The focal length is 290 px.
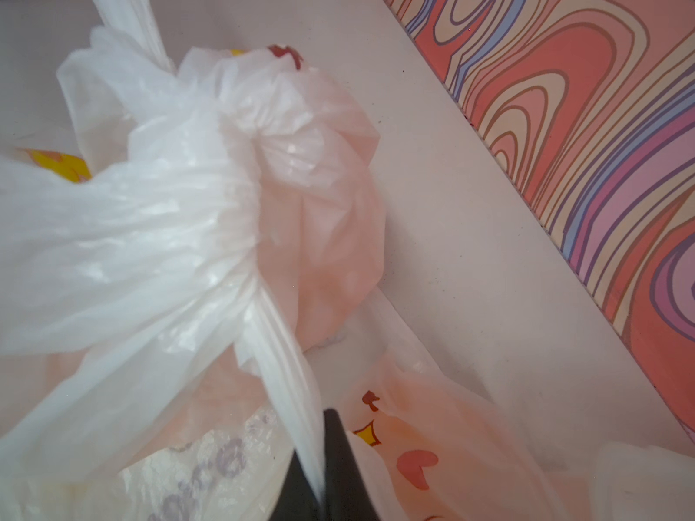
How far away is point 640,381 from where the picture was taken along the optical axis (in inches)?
16.44

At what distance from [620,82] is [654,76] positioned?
2.7cm

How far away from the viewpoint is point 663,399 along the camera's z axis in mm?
449

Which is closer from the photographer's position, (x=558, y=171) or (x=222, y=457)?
(x=222, y=457)

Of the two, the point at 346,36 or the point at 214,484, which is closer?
the point at 214,484

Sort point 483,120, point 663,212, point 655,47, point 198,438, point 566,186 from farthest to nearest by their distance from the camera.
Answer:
point 483,120, point 566,186, point 663,212, point 655,47, point 198,438

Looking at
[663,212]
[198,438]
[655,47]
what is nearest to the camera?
[198,438]

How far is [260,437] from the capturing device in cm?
21.2

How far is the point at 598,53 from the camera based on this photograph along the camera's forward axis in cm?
38.8

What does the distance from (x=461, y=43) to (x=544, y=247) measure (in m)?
0.328

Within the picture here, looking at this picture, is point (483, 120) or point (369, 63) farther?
point (483, 120)

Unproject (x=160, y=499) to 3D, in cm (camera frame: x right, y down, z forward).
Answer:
(-12.4, 14.7, 18.1)

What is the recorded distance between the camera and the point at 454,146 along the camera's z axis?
444 millimetres

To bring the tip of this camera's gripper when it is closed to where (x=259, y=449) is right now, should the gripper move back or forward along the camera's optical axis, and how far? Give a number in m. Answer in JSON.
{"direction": "forward", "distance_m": 0.115}

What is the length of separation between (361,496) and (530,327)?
38.1 centimetres

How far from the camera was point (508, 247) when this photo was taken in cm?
41.1

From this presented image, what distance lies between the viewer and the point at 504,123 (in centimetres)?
48.7

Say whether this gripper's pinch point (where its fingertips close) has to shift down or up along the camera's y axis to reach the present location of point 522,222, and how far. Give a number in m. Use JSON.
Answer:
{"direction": "up", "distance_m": 0.102}

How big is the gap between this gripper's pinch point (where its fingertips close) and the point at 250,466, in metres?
0.154

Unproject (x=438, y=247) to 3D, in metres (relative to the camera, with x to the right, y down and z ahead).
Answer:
(0.107, -0.015, 0.361)

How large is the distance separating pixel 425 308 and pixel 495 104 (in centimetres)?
35.9

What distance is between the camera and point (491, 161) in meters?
0.467

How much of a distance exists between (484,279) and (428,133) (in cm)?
20.6

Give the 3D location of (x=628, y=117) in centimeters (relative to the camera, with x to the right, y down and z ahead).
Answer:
(33.7, -16.2, 38.9)

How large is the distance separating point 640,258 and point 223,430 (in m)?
0.535

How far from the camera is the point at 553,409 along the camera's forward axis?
1.125 feet

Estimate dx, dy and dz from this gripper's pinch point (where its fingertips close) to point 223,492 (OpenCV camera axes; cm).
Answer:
(-7.8, 10.0, 10.0)
